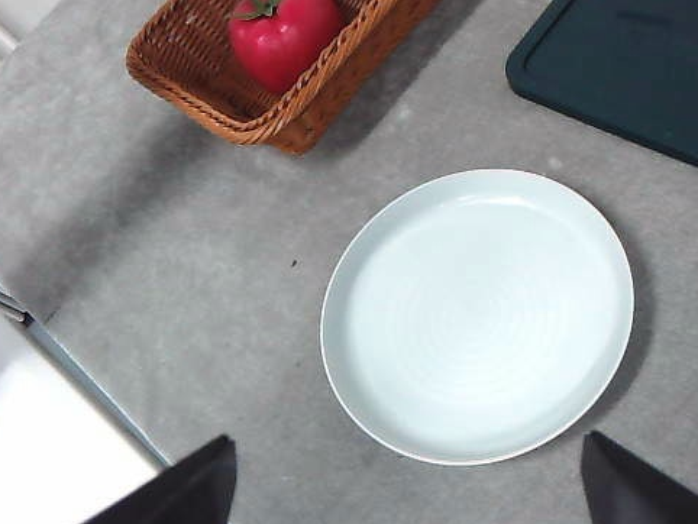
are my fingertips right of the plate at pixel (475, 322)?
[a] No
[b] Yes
[a] No
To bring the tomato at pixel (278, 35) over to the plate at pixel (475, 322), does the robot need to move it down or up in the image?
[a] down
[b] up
[a] down
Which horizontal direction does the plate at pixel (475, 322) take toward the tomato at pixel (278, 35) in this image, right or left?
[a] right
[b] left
[b] left
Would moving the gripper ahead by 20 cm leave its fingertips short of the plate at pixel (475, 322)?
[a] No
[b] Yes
[b] Yes
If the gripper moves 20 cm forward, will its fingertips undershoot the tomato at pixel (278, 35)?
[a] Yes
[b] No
[a] Yes
